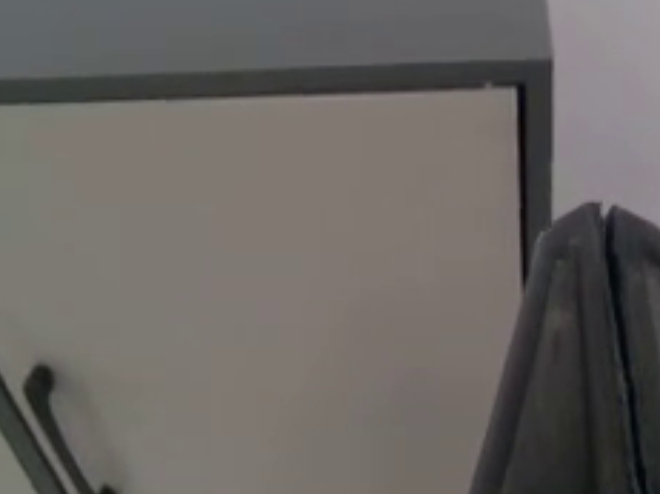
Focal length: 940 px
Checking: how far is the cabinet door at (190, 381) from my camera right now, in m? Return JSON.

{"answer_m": 0.507}

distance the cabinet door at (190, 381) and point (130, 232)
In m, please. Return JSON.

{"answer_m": 0.096}

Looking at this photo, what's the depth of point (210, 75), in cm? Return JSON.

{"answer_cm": 40.8}

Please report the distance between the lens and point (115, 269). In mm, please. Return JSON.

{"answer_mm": 467}

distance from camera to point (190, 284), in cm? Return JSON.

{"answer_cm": 46.7}

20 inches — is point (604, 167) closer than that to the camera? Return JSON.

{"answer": false}

